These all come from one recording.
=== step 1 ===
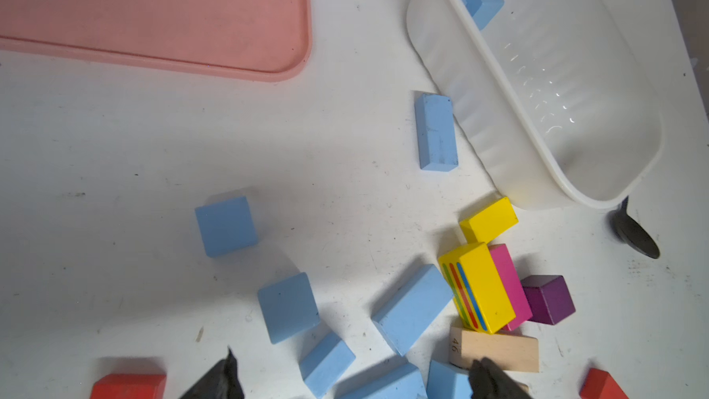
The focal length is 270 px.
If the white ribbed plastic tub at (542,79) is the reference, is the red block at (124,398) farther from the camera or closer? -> closer
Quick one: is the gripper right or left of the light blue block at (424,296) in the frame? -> left
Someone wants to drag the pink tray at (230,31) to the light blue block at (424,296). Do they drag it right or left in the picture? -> right
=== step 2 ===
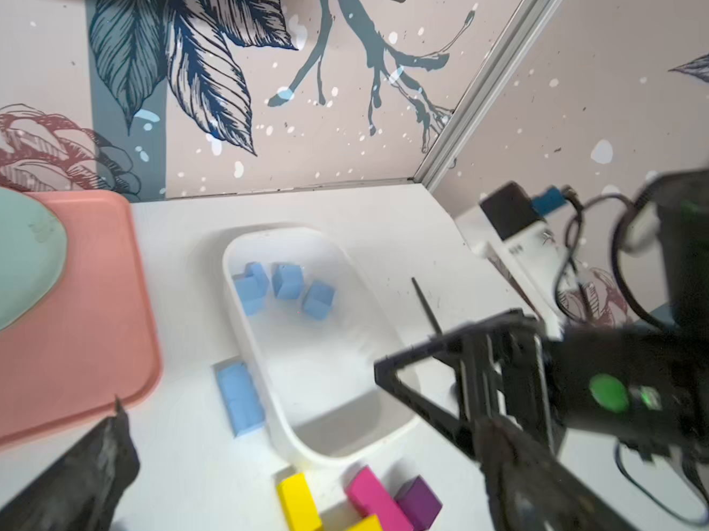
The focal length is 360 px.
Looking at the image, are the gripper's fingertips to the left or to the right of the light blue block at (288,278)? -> right
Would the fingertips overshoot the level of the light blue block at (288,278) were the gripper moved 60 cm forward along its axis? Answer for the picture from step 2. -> Yes
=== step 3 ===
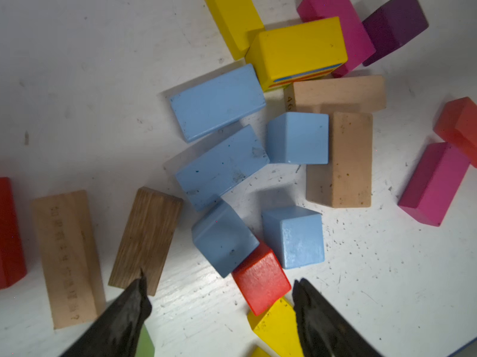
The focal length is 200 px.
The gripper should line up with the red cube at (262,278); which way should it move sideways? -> right
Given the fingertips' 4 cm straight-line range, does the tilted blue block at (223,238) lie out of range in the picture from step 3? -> No
